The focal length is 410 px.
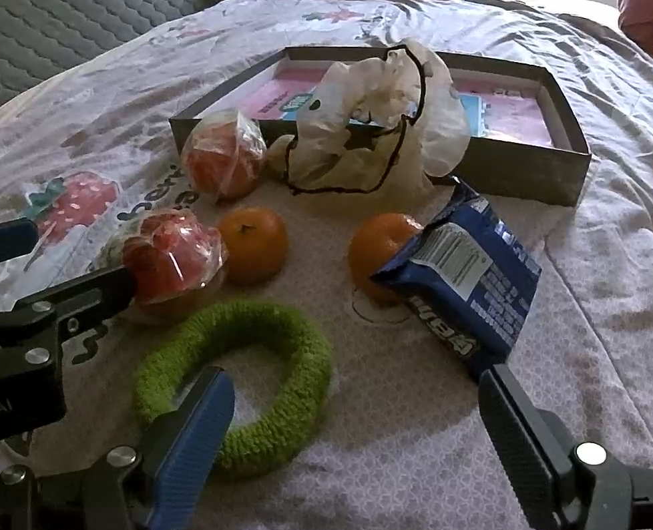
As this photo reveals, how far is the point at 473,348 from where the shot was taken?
15.2 cm

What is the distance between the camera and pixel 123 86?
19.08 inches

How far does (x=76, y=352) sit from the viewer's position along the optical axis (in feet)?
0.59

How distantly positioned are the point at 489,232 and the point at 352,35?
1.730 feet

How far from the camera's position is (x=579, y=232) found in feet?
0.67

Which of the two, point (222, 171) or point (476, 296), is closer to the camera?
point (476, 296)

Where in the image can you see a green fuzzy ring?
(236,385)

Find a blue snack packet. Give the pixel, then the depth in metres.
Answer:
[463,275], 0.148 metres

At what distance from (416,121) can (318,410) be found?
0.475 ft

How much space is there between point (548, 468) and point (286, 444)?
84mm

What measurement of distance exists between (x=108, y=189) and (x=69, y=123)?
217 millimetres

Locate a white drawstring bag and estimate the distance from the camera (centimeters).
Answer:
(376, 130), 22.0 centimeters

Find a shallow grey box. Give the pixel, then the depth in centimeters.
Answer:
(529, 170), 22.4 centimeters

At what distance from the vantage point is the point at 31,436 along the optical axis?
5.74 inches

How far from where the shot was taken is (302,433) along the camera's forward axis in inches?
5.09

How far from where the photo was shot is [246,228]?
7.66 inches

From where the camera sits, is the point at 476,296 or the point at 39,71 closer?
the point at 476,296

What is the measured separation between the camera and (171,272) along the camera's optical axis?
0.15 m

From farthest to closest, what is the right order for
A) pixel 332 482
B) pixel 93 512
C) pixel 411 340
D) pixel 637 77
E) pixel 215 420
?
pixel 637 77, pixel 411 340, pixel 332 482, pixel 215 420, pixel 93 512

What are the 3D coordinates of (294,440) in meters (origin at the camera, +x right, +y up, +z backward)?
(-0.011, -0.058, -0.127)

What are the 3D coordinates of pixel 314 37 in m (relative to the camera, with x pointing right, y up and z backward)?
(-0.023, 0.342, -0.552)
